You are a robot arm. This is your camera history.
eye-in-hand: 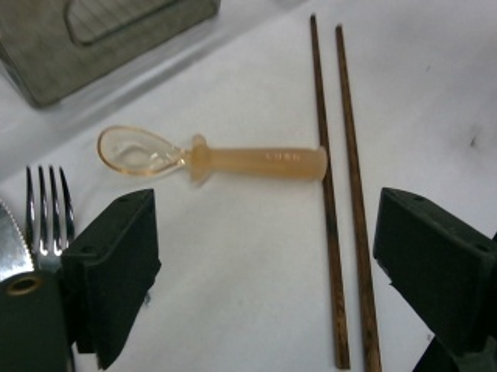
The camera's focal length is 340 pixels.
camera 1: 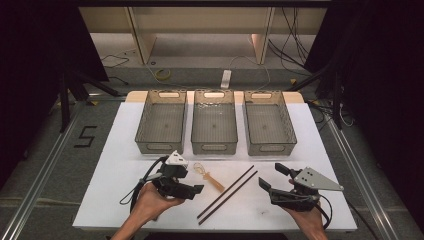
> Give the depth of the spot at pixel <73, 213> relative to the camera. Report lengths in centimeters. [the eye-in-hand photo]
17.4 cm
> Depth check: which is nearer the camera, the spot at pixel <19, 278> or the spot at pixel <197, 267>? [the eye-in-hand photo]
the spot at pixel <19, 278>
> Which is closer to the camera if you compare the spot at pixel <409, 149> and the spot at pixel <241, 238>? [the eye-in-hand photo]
the spot at pixel <241, 238>
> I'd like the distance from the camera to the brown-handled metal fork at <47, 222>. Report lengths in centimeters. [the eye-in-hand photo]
16.9 cm
